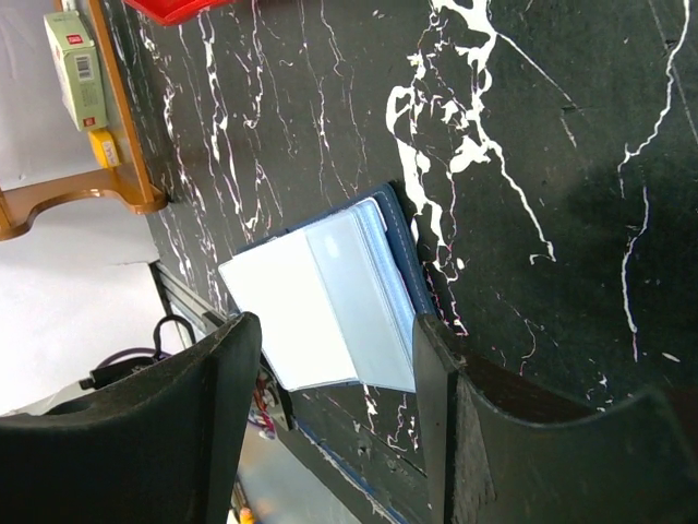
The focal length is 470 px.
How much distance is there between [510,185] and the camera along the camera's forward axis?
15.8cm

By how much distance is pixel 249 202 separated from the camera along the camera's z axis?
0.349m

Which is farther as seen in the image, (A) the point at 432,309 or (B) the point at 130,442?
(A) the point at 432,309

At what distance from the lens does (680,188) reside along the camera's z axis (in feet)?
0.384

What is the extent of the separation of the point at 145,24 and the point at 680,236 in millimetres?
426

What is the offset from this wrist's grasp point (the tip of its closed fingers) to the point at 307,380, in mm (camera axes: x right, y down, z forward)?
(-22, 57, 153)

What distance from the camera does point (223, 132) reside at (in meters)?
0.343

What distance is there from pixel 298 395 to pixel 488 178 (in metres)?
0.312

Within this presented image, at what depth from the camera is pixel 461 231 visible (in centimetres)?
18.5

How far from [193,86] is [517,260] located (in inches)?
11.51

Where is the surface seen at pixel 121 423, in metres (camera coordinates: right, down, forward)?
(-0.030, 0.021, 0.063)

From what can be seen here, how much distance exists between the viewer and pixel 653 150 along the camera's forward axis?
119mm

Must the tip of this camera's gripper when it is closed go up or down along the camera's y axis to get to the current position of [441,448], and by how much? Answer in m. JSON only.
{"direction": "down", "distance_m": 0.020}

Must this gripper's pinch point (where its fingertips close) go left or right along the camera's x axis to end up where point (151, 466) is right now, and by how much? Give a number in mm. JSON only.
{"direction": "left", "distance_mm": 24}

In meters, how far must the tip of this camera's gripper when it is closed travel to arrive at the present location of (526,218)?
0.074

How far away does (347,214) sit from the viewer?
0.225 metres

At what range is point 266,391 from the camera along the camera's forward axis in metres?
0.473

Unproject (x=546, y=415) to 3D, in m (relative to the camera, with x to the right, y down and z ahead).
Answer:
(0.028, 0.022, 0.066)

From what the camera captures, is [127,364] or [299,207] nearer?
[299,207]

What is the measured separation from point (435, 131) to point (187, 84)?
0.263 metres

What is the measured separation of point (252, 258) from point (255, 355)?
0.523ft

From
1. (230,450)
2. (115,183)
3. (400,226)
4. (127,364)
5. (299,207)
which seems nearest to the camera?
(230,450)

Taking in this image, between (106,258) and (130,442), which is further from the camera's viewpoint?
(106,258)

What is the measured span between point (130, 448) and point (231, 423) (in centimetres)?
5.2

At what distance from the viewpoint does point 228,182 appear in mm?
370

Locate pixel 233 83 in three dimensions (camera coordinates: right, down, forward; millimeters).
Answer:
(-73, -113, 302)

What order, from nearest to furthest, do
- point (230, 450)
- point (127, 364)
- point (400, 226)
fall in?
point (230, 450)
point (400, 226)
point (127, 364)
